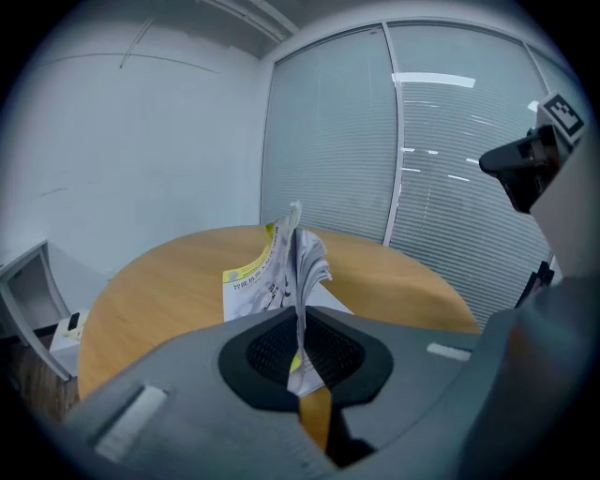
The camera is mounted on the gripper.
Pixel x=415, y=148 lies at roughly 52.0cm from the camera.
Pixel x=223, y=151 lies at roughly 105.0cm from the camera.
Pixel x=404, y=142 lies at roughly 54.4cm from the camera.
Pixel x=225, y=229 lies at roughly 70.7cm from the camera.
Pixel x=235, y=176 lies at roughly 117.3cm from the camera.
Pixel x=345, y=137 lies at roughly 72.9cm from the camera.
